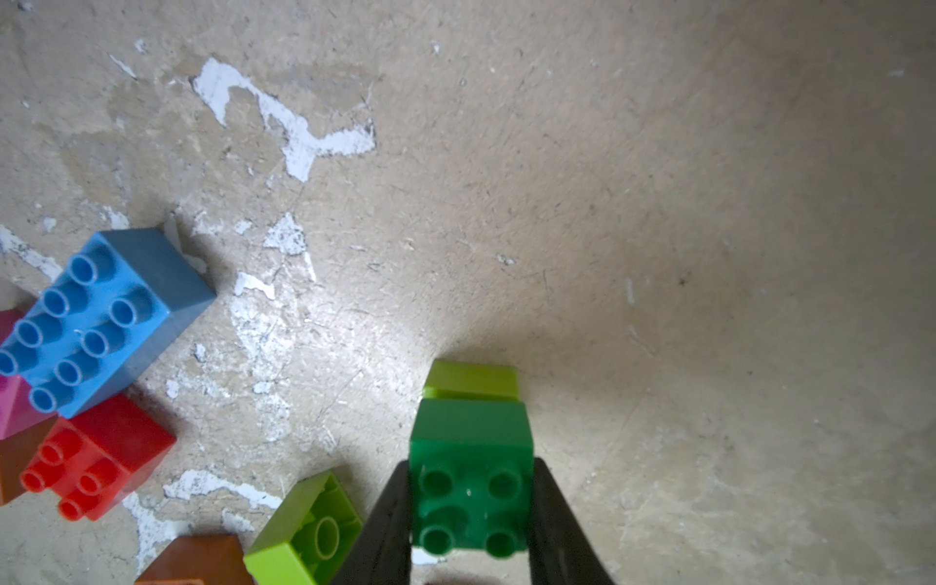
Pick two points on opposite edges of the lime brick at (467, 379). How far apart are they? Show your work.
Real span ≈ 3.1 cm
Endpoints: (427, 378), (516, 382)
Apparent span = sqrt((516 - 427)^2 + (382 - 378)^2) = 89 px
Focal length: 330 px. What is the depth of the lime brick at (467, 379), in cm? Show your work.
Depth = focal length * real span / apparent span = 330 * 3.1 / 89 = 11.5 cm
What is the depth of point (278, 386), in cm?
13.2
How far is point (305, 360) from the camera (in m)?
0.129
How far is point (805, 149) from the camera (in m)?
0.101
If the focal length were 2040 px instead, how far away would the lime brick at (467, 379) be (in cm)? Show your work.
Depth = focal length * real span / apparent span = 2040 * 3.1 / 89 = 71.1 cm
